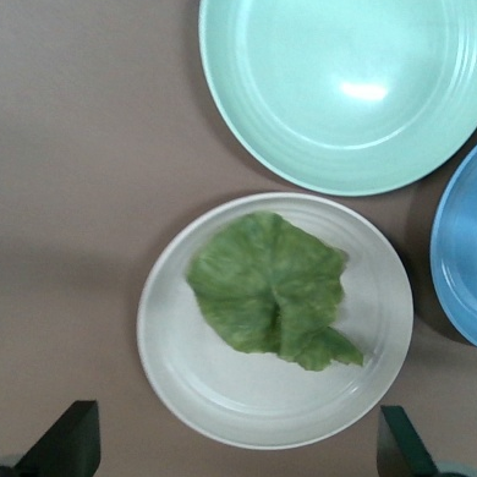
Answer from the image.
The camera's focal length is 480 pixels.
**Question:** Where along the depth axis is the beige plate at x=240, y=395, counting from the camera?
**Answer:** 14.5in

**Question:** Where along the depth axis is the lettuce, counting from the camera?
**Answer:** 13.3in

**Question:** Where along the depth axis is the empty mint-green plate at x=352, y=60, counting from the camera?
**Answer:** 12.5in

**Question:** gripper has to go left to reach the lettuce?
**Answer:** No

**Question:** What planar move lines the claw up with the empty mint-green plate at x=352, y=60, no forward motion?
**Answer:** 2.6in to the right / 6.9in up

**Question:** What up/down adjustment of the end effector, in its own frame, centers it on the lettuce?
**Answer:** 0.8in up

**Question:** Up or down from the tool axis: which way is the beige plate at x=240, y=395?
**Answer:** Down

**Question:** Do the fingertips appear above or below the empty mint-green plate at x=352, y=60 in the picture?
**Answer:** Below

